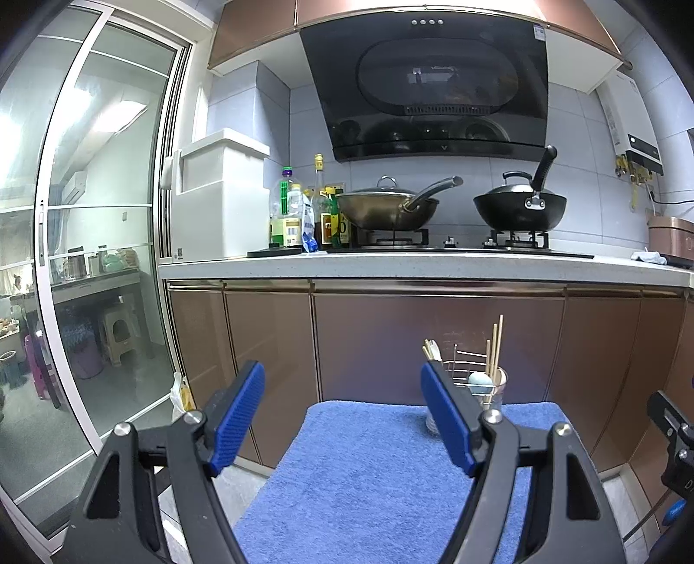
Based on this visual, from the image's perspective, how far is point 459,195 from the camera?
3.101ft

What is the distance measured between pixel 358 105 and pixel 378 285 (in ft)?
2.333

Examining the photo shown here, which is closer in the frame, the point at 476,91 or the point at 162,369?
the point at 476,91

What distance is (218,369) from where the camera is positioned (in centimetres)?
72.6

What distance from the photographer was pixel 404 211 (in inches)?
26.35

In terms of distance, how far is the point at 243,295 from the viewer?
638 millimetres

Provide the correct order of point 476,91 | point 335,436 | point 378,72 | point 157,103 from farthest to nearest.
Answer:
point 157,103 → point 378,72 → point 476,91 → point 335,436

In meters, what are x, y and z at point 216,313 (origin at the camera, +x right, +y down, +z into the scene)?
(-0.353, 0.059, 0.680)

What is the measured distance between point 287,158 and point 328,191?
1.128 feet

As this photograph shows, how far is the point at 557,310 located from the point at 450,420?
0.545m

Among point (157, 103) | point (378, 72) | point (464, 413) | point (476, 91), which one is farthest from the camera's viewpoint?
point (157, 103)

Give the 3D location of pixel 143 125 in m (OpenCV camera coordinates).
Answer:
(-0.843, -0.701, 0.710)

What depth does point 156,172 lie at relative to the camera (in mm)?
811

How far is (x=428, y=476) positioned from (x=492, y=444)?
0.398 meters

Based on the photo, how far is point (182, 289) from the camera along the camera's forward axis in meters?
0.708

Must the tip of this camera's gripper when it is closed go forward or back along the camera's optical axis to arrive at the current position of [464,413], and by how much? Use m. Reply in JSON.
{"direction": "back", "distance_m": 0.054}

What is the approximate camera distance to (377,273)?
0.523m

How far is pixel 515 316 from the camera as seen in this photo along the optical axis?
18.20 inches

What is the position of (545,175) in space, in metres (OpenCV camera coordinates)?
(0.463, -0.268, 0.437)

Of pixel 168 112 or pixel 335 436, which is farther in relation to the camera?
pixel 168 112

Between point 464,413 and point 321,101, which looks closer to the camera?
point 464,413

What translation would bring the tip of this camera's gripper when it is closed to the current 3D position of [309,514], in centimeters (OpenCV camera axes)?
(-4.9, 29.2, 15.7)

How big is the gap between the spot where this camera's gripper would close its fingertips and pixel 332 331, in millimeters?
457

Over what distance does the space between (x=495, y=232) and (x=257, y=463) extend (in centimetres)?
112.5

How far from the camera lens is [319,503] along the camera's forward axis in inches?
12.23

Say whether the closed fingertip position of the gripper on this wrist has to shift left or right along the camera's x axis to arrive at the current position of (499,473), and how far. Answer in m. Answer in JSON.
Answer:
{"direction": "right", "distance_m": 0.042}

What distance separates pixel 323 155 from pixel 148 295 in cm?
96.8
